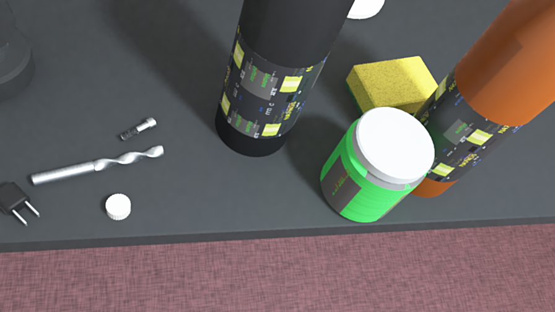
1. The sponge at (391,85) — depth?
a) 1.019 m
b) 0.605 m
b) 0.605 m
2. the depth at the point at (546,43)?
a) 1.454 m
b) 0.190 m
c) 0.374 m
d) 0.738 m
c) 0.374 m
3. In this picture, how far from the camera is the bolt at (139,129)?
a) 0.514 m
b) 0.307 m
a) 0.514 m
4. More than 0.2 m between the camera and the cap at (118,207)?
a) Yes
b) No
a) Yes
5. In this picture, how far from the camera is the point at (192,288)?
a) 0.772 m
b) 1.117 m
b) 1.117 m
